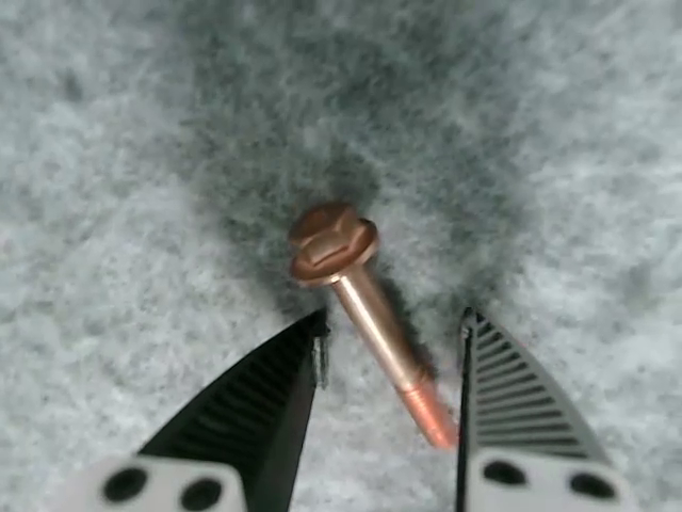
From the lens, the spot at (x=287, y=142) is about 113 millimetres away.
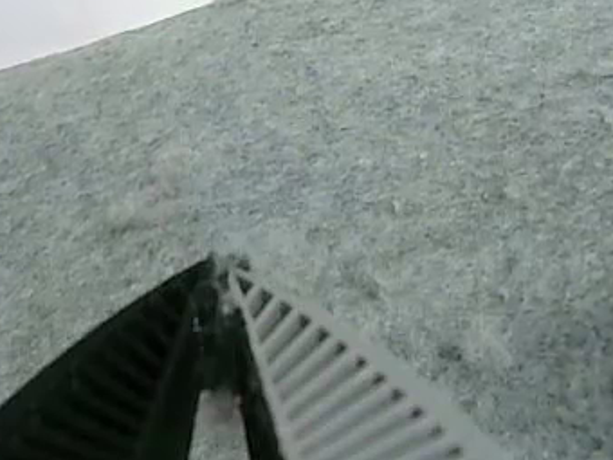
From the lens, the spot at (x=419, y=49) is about 427 millimetres away.
